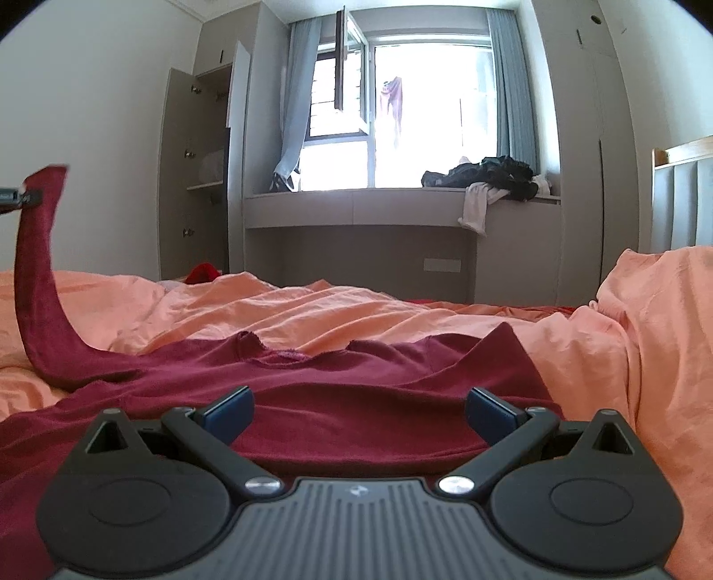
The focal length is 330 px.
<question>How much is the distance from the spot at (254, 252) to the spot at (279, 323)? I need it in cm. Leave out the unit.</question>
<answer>167.0</answer>
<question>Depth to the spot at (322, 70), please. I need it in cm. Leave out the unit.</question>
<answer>210.7</answer>
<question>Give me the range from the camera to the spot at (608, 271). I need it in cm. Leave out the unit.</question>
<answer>147.6</answer>
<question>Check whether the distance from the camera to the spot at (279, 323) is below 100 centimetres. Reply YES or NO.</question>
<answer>YES</answer>
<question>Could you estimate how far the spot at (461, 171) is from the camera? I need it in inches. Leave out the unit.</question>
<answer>64.6</answer>
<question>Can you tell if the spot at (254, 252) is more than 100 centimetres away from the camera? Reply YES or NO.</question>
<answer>YES</answer>
